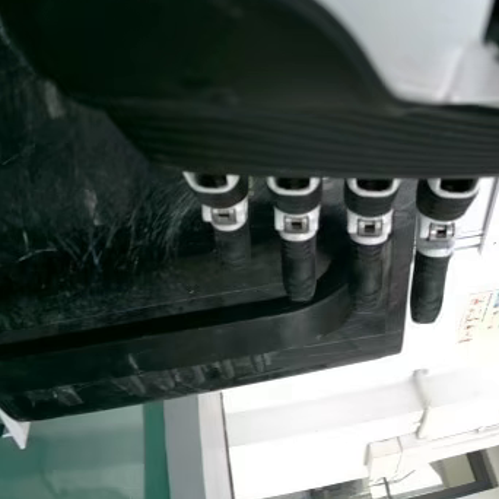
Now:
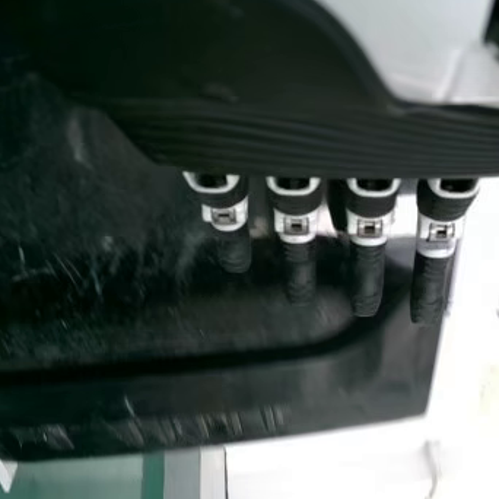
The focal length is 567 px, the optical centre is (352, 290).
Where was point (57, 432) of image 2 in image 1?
[66, 390]
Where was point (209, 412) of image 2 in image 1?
[204, 361]
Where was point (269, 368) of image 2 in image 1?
[254, 320]
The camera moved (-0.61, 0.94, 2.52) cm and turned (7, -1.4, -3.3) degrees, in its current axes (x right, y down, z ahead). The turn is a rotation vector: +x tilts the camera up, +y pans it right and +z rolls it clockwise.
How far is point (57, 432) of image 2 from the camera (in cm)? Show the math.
Same point in image 1: (66, 390)
Lens distortion: too large to triangulate
Depth ≈ 20.5 cm
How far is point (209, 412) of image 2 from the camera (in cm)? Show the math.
Same point in image 1: (204, 361)
Lens distortion: too large to triangulate
Depth ≈ 20.5 cm
